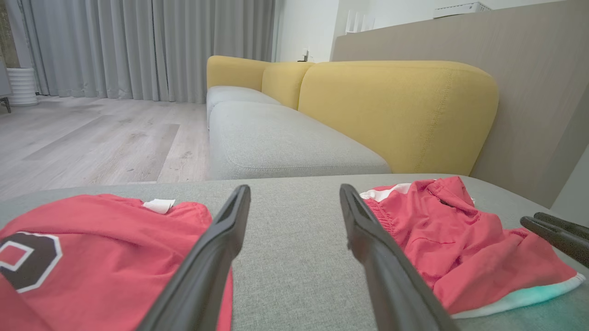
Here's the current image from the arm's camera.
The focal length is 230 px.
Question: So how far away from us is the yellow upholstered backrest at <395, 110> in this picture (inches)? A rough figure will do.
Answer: The depth is 31 in.

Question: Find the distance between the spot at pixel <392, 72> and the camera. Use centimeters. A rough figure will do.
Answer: It's about 83 cm away.

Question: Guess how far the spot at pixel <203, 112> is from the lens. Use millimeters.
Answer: The camera is 2684 mm from the spot at pixel <203, 112>.

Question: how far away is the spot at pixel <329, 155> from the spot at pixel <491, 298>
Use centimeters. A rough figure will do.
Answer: About 52 cm, straight-line.

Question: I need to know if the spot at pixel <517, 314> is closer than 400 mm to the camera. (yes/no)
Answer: Yes.

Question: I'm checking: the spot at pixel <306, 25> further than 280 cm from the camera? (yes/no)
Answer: No.

